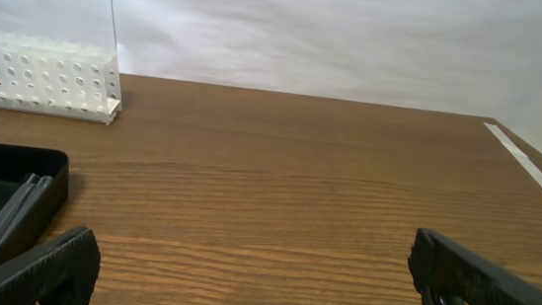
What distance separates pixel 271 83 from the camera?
626 mm

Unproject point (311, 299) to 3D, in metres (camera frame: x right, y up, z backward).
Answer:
(0.034, -0.125, -0.277)

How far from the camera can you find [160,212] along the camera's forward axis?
326 millimetres

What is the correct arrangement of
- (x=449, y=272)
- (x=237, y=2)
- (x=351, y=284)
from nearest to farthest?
(x=449, y=272) → (x=351, y=284) → (x=237, y=2)

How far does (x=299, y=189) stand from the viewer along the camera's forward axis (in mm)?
399

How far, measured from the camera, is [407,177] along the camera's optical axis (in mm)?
461

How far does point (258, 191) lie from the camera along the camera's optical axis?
1.246ft

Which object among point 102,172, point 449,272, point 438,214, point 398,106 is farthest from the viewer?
point 398,106

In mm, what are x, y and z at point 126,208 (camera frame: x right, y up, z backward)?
(-147, -57, -322)

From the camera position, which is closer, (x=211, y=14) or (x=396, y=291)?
(x=396, y=291)

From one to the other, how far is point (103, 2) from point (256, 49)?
0.891 feet

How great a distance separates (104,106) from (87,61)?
0.203ft

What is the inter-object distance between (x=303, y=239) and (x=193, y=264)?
0.112 m

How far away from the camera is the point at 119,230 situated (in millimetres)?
299

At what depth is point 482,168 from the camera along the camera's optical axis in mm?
519

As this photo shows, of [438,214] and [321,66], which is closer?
[438,214]

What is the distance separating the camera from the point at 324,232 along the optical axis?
34.5 centimetres

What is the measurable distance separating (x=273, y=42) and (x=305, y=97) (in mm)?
120

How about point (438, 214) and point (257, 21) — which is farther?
point (257, 21)

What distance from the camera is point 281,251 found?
31.4 centimetres

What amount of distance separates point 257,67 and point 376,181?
0.307 metres

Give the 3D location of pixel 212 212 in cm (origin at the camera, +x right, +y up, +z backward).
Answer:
(-6.2, -6.4, -33.9)

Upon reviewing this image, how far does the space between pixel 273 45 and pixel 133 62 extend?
0.856 ft
